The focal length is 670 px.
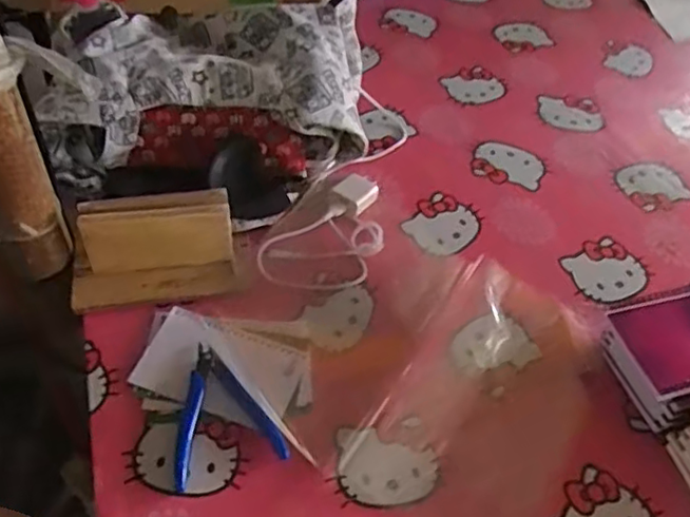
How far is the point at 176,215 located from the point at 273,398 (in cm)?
17.8

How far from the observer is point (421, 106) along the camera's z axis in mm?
824

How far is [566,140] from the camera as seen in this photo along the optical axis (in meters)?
0.797

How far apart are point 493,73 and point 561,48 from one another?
5.40 inches

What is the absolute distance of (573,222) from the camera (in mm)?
696

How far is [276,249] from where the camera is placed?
634mm

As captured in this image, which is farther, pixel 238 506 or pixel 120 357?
pixel 120 357

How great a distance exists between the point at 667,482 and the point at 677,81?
0.581 metres

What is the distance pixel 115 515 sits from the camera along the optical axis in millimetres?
476

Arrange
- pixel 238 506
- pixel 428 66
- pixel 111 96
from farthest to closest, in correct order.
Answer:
1. pixel 428 66
2. pixel 111 96
3. pixel 238 506

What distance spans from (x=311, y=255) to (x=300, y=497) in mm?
229

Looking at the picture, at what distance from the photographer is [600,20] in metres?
0.984

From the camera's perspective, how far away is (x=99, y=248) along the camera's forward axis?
0.592 metres

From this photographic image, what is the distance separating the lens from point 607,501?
1.660 feet

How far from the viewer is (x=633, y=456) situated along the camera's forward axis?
0.533 metres

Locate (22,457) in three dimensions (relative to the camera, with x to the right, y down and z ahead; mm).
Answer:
(-651, 402, 1349)

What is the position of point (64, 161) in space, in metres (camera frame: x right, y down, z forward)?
(-0.284, -0.098, 0.676)

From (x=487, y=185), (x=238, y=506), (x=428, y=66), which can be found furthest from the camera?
(x=428, y=66)

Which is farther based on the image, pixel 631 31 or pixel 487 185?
pixel 631 31

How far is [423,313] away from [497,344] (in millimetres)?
71

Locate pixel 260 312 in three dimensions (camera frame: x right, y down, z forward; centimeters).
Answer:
(-7.6, 4.9, 59.9)

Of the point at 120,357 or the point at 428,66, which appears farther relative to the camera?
the point at 428,66

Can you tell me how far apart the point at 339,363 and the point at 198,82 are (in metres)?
0.324
